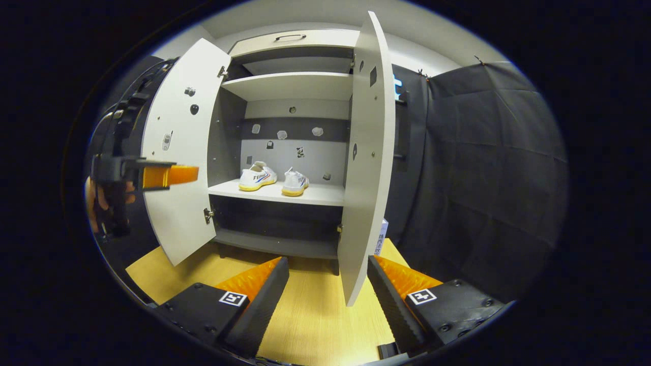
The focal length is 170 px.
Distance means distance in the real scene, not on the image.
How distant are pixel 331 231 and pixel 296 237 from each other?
15.0cm

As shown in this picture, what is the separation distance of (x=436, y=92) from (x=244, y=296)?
135.3 cm

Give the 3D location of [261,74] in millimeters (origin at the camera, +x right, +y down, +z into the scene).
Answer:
(-324, -640, 568)

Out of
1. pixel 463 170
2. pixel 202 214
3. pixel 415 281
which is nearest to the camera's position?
pixel 415 281

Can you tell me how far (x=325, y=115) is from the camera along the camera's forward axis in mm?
651

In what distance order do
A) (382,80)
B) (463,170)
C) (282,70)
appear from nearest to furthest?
(382,80)
(282,70)
(463,170)

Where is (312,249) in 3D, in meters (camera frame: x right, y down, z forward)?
(-0.045, 0.230, 0.491)

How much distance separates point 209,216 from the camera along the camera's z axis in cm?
44.2

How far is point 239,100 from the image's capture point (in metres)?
0.560

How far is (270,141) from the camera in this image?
26.70 inches

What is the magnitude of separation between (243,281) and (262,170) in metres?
0.490

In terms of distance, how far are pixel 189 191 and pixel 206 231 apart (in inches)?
6.90

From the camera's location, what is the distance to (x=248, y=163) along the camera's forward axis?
701 mm

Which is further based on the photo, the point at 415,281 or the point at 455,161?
the point at 455,161

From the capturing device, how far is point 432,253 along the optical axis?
75.4cm

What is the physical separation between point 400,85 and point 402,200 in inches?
35.86

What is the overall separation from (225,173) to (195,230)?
298mm

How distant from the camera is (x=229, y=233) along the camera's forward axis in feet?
1.669

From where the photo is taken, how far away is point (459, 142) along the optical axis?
648 millimetres

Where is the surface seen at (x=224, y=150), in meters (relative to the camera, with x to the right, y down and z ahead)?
(-0.407, -0.168, 0.539)

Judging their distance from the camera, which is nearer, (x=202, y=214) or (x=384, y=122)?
(x=384, y=122)

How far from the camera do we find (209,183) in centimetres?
45.8

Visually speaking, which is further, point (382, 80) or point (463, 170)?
point (463, 170)
